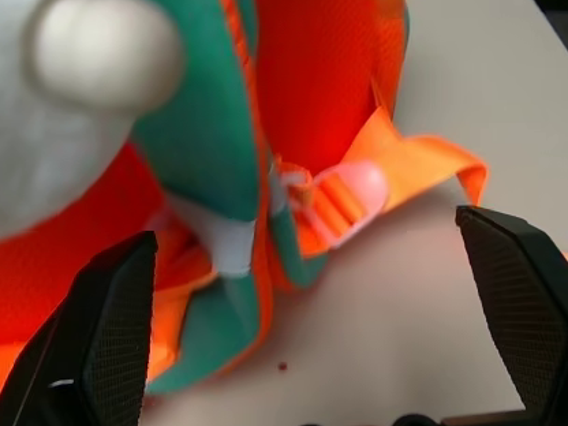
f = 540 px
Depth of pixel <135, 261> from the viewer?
11.9 centimetres.
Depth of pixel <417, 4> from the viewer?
40.4 centimetres.
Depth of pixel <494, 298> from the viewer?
11.3 centimetres.
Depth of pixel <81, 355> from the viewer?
9.3 centimetres.
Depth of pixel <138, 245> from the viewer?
12.4 centimetres.
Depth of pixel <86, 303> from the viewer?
10.4 centimetres.
